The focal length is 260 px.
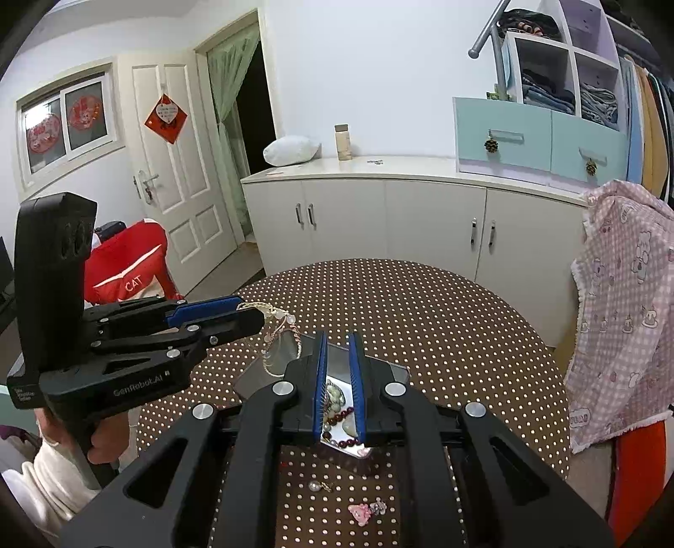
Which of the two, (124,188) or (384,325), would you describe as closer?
(384,325)

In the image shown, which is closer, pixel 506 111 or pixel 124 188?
pixel 506 111

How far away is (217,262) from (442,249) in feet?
6.267

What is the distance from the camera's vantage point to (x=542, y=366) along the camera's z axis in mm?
238

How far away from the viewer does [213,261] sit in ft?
6.880

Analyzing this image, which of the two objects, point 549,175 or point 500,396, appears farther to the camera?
point 549,175

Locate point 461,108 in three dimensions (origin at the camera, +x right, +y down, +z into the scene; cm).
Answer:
(43.6, -58.4, 69.7)

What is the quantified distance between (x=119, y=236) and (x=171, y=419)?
0.887 meters

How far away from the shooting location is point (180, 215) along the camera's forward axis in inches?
67.14

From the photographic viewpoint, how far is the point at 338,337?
35.1 centimetres

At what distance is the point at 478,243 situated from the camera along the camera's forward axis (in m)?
0.848

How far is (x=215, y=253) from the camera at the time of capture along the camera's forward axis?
2.123 meters

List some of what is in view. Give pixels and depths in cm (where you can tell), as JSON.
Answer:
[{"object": "red chair", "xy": [127, 270], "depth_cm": 78.1}, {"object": "pearl earring", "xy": [316, 486], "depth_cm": 17.8}, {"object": "pink charm", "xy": [360, 512]}, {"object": "bracelet", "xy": [280, 325]}]

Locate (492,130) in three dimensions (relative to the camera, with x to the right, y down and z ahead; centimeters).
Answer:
(54.4, -50.5, 68.6)

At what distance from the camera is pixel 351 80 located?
1127mm

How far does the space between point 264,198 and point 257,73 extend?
140.4 cm

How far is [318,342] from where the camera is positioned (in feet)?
0.360

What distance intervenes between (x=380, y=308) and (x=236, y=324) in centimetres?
27.2
